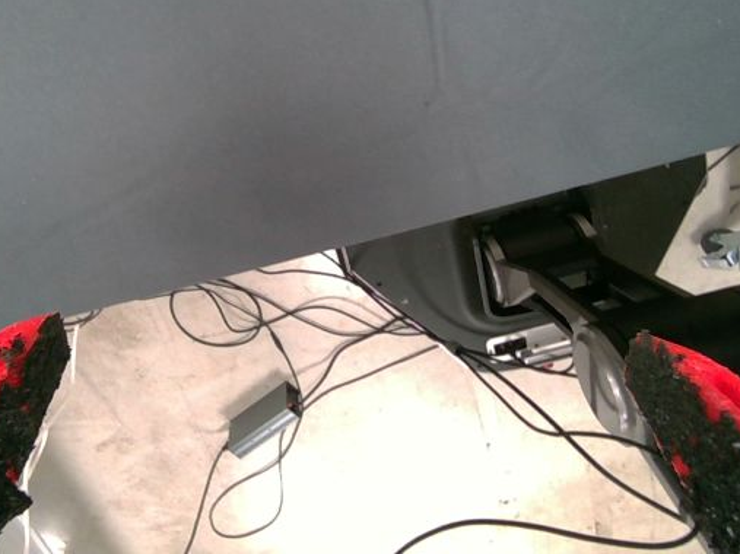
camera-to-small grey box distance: 1.61 metres
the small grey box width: 0.11 metres
